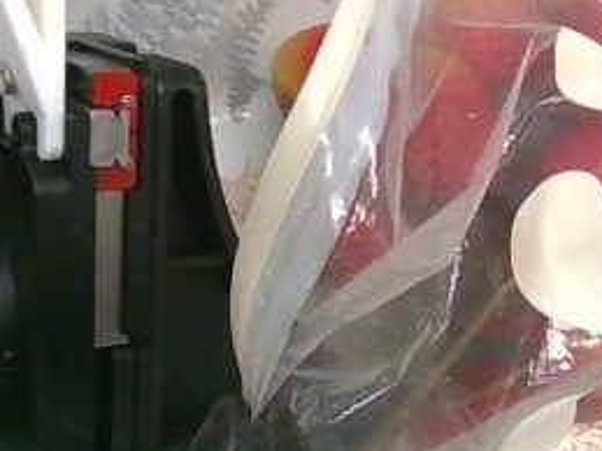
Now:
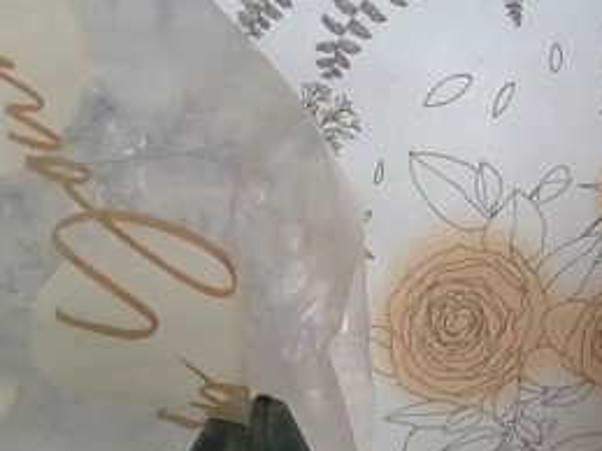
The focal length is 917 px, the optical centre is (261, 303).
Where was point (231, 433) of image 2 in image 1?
on the gripper
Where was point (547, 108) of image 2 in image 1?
out of view
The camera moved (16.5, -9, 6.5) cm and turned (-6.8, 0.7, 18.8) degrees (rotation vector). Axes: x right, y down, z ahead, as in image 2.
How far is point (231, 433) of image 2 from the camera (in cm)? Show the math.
Same point in image 1: it moves with the camera, so can't triangulate
Depth by eye: about 12.6 cm
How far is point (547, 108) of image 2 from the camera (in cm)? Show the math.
Same point in image 1: out of view, so can't triangulate
Depth by eye: about 21.5 cm
